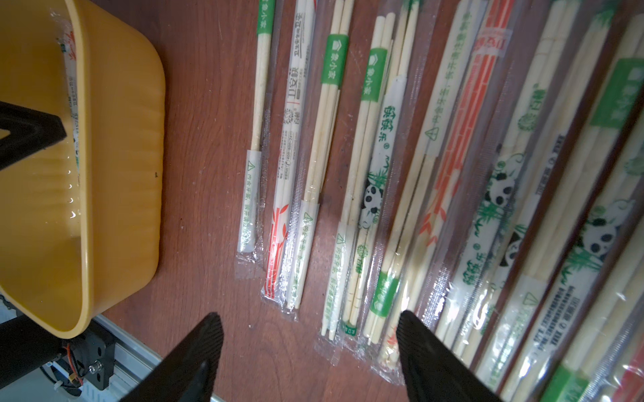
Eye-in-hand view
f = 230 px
Q1. Where does the yellow storage box seen at (92, 272) sit, left or right, with respect to the gripper?
A: right
B: left
A1. B

Q2. Along the approach direction, how far must the gripper still advance to reach the yellow storage box seen at (92, 272)?
A: 3.9 cm
B: 5.5 cm
A2. B

